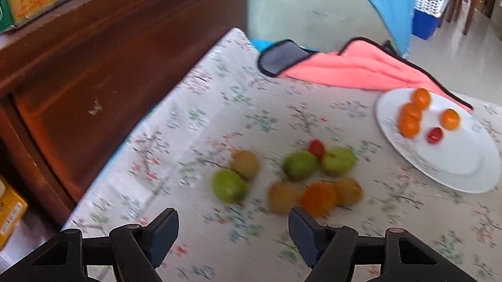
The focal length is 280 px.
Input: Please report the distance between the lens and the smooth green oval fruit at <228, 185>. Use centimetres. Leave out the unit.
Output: 24.1
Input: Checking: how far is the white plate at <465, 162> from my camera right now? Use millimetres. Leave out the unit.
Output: 273
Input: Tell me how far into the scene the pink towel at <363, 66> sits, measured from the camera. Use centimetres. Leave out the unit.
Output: 38.9
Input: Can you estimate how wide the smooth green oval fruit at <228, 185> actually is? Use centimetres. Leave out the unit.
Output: 3.1
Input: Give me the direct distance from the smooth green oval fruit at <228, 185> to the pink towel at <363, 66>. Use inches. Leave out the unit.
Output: 11.8
